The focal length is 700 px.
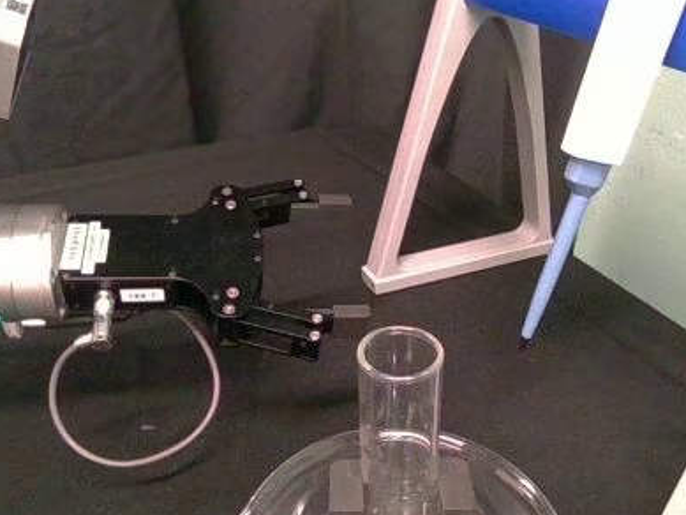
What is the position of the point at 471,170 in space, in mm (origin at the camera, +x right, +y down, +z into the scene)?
(162, -110, 877)

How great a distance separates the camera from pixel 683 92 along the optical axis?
0.775m

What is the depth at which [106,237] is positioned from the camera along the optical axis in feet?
1.122

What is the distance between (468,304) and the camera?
0.508 meters

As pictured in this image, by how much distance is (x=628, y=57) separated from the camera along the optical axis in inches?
11.80

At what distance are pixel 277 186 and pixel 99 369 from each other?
0.170 metres

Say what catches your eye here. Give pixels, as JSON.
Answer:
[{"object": "beaker", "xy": [533, 496]}, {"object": "test tube", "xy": [401, 425]}]

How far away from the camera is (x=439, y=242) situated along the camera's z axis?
0.586 metres

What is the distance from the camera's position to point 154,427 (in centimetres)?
39.5

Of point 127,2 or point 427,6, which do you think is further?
point 427,6

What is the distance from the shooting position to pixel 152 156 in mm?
741

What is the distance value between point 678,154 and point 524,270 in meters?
0.373

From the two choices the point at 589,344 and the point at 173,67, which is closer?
the point at 589,344

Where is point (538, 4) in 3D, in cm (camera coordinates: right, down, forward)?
(10.7, -13.8, 37.8)

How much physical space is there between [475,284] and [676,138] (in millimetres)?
420

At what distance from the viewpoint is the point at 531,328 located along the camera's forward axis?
374 millimetres

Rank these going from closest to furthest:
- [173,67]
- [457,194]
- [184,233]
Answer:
[184,233], [457,194], [173,67]

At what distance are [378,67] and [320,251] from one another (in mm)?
321
